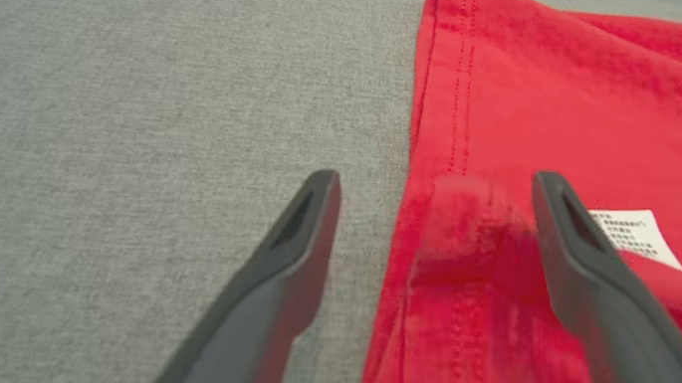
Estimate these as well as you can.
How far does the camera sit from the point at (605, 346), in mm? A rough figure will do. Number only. 66
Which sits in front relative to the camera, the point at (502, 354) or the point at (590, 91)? point at (502, 354)
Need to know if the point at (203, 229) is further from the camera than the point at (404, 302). Yes.
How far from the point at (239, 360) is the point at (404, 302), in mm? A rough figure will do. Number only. 52
